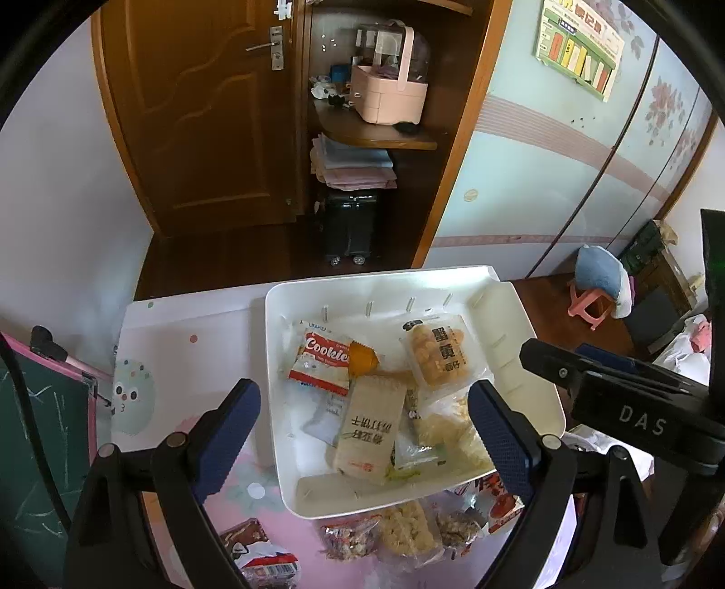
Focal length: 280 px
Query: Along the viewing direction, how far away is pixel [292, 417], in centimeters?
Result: 30.7
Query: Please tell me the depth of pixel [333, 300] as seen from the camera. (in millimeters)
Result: 348
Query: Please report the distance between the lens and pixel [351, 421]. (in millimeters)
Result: 288
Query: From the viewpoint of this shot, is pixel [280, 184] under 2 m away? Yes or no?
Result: yes
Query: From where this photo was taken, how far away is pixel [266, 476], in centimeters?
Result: 27.0
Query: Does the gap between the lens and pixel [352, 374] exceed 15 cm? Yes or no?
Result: yes
